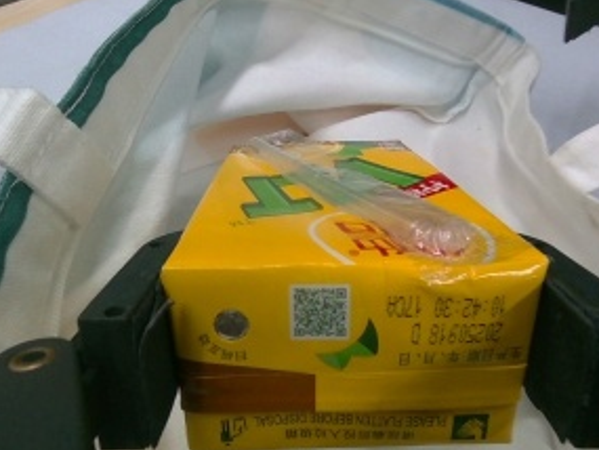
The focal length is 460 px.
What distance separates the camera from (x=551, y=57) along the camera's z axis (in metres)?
0.380

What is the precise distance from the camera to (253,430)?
0.078 meters

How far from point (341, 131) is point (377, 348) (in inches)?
7.24

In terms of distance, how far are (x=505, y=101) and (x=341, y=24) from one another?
10.1 cm

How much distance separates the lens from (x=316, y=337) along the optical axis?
71mm

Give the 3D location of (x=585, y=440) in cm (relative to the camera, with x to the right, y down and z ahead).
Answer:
(4.1, 3.1, 6.4)

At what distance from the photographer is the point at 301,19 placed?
0.250 meters

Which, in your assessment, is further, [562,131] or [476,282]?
[562,131]

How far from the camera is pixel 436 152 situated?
25.7cm

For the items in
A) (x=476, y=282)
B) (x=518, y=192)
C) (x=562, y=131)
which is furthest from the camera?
(x=562, y=131)

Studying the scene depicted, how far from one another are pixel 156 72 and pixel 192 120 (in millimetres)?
32

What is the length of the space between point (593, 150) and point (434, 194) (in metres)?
0.113

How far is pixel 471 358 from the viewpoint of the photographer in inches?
2.84

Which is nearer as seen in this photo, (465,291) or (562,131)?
(465,291)

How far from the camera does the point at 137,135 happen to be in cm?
16.9

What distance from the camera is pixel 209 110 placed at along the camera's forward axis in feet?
0.682

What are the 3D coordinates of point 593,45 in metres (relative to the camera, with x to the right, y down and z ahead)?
(0.258, -0.158, 0.400)

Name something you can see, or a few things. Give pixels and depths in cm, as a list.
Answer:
- wrapped straw (358, 194): 9.4 cm
- carton (347, 316): 6.9 cm
